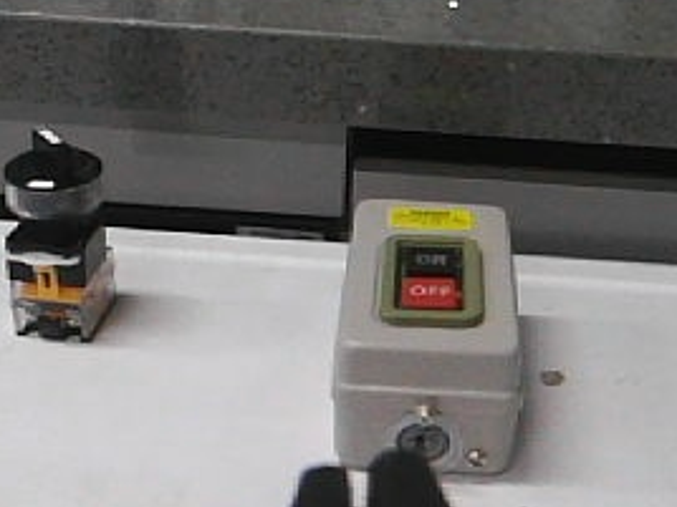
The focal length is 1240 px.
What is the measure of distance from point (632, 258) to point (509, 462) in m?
0.160

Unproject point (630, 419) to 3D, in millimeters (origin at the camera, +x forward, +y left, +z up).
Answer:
(431, -101, -57)

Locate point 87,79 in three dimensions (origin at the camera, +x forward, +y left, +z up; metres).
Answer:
(0.503, 0.102, 0.071)

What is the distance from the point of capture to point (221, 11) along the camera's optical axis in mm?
506

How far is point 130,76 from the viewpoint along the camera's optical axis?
0.500 metres

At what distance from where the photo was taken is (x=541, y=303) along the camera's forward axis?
19.56 inches

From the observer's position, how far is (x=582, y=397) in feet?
1.446

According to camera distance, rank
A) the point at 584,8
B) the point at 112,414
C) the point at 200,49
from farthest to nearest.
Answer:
the point at 584,8, the point at 200,49, the point at 112,414

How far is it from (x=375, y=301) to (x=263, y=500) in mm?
71

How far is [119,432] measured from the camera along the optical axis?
417mm

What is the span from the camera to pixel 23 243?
0.443 meters

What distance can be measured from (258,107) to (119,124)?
0.205 feet

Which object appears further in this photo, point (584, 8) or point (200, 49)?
point (584, 8)

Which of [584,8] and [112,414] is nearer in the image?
[112,414]

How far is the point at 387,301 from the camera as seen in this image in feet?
1.302

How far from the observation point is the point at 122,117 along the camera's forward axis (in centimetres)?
51.4

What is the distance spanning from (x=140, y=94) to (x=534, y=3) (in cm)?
17.2

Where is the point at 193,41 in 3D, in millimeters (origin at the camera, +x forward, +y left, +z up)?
(491, 57, 84)

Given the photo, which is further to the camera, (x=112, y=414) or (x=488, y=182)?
(x=488, y=182)

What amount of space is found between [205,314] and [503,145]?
145mm

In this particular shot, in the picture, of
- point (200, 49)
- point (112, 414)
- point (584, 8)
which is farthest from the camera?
point (584, 8)

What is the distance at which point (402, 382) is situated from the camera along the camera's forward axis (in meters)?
0.381

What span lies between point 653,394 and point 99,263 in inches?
8.14
